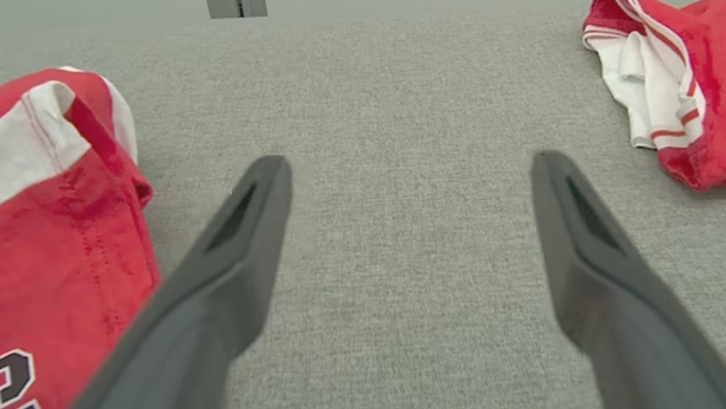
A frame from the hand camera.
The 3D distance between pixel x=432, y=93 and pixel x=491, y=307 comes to 6.0 inches.
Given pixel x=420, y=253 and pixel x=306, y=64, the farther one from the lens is pixel x=306, y=64.
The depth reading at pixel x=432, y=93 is 13.6 inches.
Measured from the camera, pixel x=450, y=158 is 11.7 inches away.
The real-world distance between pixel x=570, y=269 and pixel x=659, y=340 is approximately 0.6 inches.
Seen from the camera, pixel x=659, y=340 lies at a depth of 2.8 inches.
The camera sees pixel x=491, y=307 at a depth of 9.2 inches.
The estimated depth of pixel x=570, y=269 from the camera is 3.3 inches.
